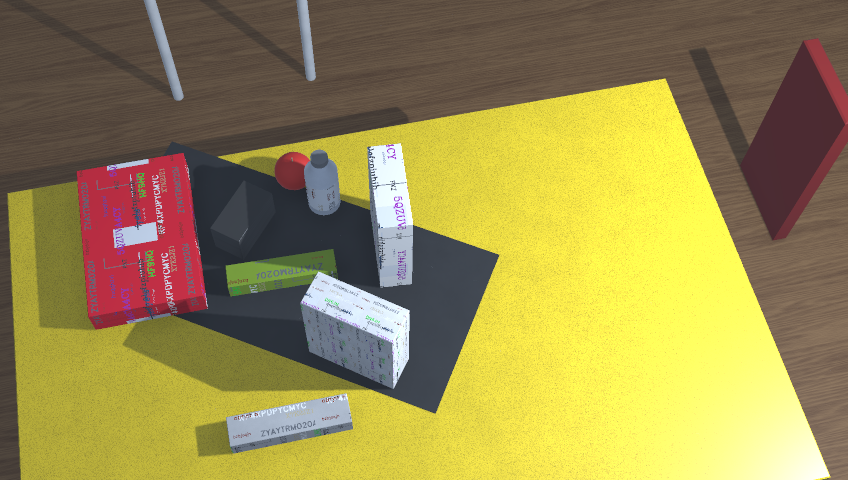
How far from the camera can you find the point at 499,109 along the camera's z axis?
2056mm

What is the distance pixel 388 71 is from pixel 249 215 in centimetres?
135.8

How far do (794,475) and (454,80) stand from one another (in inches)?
66.97

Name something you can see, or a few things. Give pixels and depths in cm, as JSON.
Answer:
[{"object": "box", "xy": [279, 272], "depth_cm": 183.6}]

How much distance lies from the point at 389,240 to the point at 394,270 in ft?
0.350

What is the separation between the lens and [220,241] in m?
1.868

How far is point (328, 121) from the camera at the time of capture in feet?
9.950

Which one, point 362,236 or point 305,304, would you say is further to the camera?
point 362,236

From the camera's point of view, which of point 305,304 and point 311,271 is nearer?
point 305,304

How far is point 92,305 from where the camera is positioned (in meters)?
1.781

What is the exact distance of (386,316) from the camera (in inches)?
64.16

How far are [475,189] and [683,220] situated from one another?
380mm

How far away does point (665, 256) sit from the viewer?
1907 millimetres

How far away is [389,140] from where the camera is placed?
6.615 ft

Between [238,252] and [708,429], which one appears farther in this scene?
[238,252]

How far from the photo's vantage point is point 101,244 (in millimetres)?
1837

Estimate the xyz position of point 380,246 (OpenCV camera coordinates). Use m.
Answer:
(-0.070, 0.010, 1.735)

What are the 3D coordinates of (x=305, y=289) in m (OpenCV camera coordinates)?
(-0.205, 0.086, 1.861)
